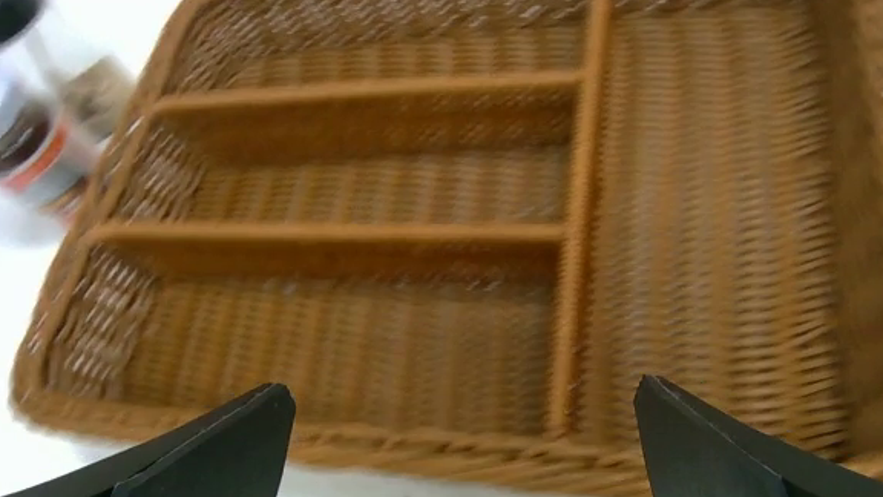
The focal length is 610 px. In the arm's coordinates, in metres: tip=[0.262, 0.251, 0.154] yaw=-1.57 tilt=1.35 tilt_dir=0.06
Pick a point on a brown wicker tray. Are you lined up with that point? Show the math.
Brown wicker tray: at (451, 203)
Going straight down, the gripper lands at: (526, 462)
Gap right in the image ≈ -0.043 m
Gap up in the image ≈ 0.154 m
Image right, in the arm's axes = (cos(yaw), sin(yaw)) = (cos(-1.57), sin(-1.57)) = (0.001, -1.000)
Image up, in the arm's axes = (-sin(yaw), cos(yaw)) = (1.000, 0.001)
Move = gap right × image right + gap up × image up = -0.043 × (0.001, -1.000) + 0.154 × (1.000, 0.001) = (0.154, 0.043) m
New position = tip + move = (0.262, 0.251) + (0.154, 0.043) = (0.416, 0.294) m
Distance to move = √(0.154² + 0.043²) = 0.160 m
Lined up (within 0.02 m)? 0.160 ≥ 0.02, so no
